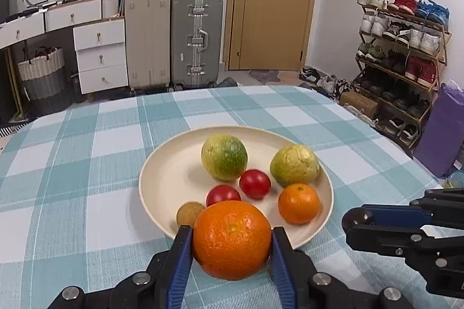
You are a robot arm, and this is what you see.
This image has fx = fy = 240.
the purple bag at (x=437, y=129) camera range: 1.041 meters
the fruit at (x=232, y=232) physical width: 0.036 meters
the fruit at (x=232, y=232) vs the cream round plate at (x=173, y=176) farther: the cream round plate
